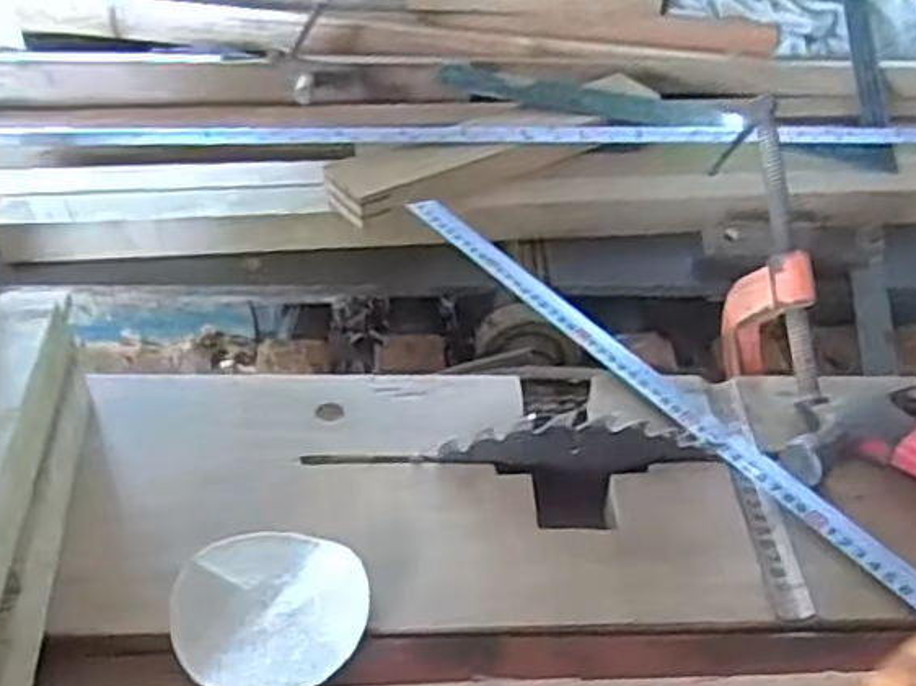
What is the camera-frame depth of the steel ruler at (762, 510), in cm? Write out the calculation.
Opposite edges: (719, 385), (799, 624)
Physical span parallel to the image plane: about 14.8 cm
Apparent span = sqrt((799 - 719)^2 + (624 - 385)^2) = 252 px
Focal length: about 940 px
Depth = focal length * physical span / apparent span = 940 * 14.8 / 252 = 55.2 cm
